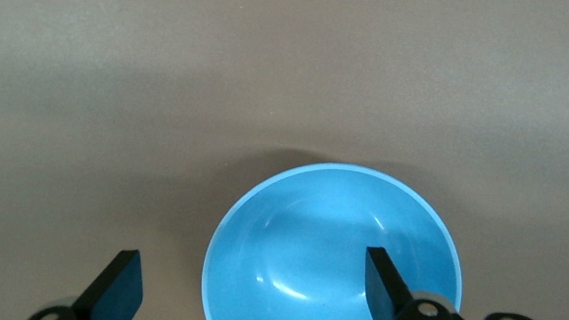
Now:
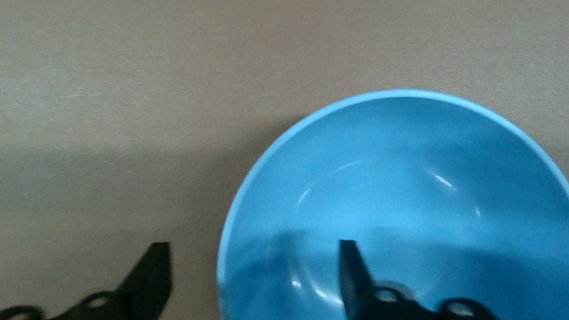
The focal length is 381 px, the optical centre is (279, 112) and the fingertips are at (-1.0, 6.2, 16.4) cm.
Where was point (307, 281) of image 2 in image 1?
[268, 277]
